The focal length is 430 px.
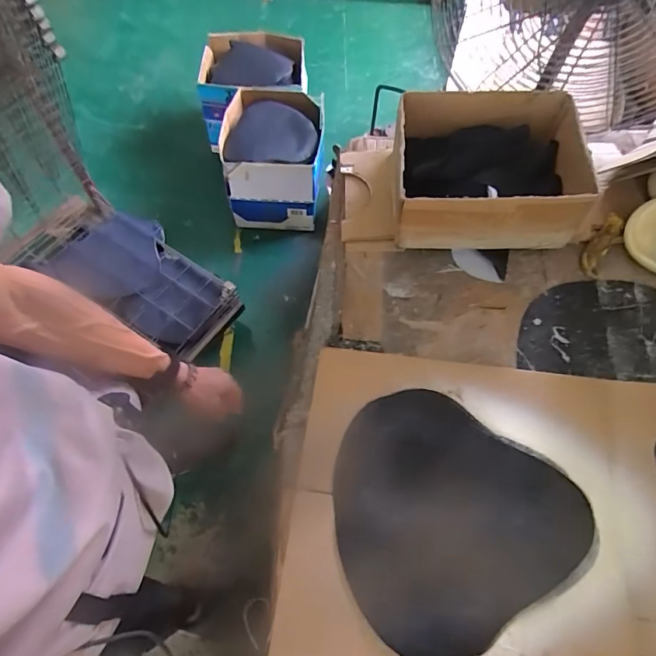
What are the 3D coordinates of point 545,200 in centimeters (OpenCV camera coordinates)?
(35.5, -20.9, 70.7)

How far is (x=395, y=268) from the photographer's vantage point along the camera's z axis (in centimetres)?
83.7

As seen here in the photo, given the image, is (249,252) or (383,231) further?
(249,252)

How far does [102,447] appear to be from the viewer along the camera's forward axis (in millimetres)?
431

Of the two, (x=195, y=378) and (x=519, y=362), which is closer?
(x=195, y=378)

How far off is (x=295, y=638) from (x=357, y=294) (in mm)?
556

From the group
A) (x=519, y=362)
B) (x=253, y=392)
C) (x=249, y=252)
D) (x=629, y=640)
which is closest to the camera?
(x=629, y=640)

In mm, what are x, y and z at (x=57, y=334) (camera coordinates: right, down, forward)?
(-283, 7, 454)

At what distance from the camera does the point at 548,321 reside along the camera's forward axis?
0.779m

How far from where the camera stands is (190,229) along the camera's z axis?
1932 mm

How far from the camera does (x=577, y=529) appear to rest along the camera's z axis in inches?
24.87

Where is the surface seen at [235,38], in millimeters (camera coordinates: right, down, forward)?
(-426, -1327, 1983)

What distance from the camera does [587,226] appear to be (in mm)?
841

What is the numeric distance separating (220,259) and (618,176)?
1411 millimetres

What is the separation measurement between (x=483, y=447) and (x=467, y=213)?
1.266 ft

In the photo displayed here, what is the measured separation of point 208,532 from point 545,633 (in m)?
1.059

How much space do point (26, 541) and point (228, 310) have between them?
3.899 feet

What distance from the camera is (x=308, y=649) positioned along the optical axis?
0.568m

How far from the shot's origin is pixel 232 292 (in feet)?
4.910

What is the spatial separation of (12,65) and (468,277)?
1.219 meters

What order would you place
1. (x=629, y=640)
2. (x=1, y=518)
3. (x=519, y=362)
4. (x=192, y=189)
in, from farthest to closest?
(x=192, y=189)
(x=519, y=362)
(x=629, y=640)
(x=1, y=518)

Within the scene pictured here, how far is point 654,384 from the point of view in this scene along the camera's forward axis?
0.719m

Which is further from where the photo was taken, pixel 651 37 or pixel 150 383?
pixel 651 37
